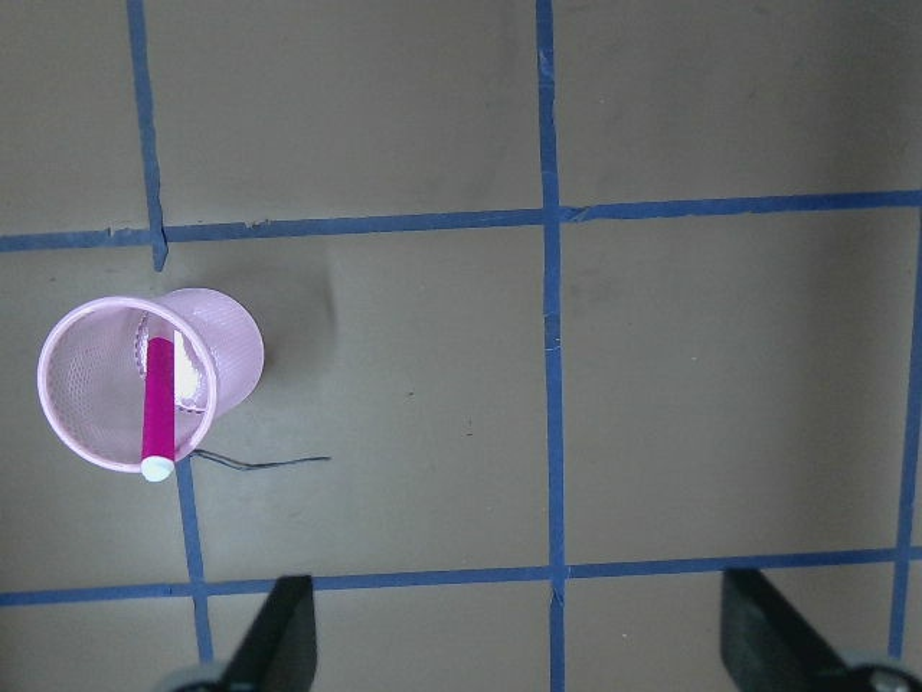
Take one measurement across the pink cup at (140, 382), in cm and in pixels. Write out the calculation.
Real size ≈ 12.1 cm
Edges: (40, 393), (260, 370)
Size in pixels = √((260 - 40)² + (393 - 370)²) = 221 px
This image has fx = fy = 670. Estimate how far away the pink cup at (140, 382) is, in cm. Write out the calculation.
Depth = focal length × real size / size in pixels = 670 × 12.1 / 221 = 36.7 cm
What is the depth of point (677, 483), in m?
0.451
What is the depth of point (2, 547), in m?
0.455
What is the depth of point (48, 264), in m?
0.424
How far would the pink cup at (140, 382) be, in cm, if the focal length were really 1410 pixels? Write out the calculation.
Depth = focal length × real size / size in pixels = 1410 × 12.1 / 221 = 77.2 cm
